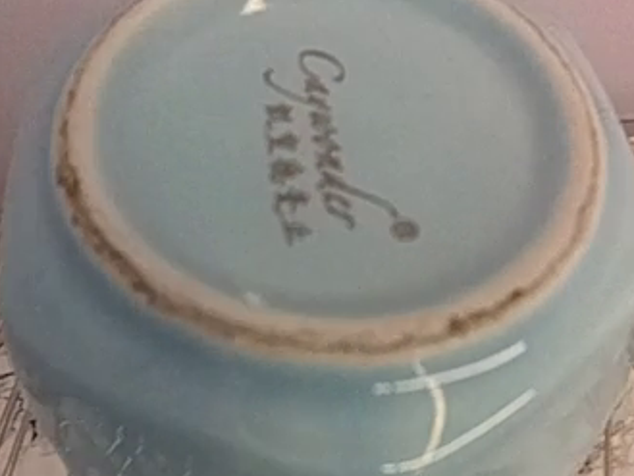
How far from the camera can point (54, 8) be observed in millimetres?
281

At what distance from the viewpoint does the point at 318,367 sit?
48mm

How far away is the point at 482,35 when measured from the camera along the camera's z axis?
0.066 m

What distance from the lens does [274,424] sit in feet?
0.157

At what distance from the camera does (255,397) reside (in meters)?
0.048
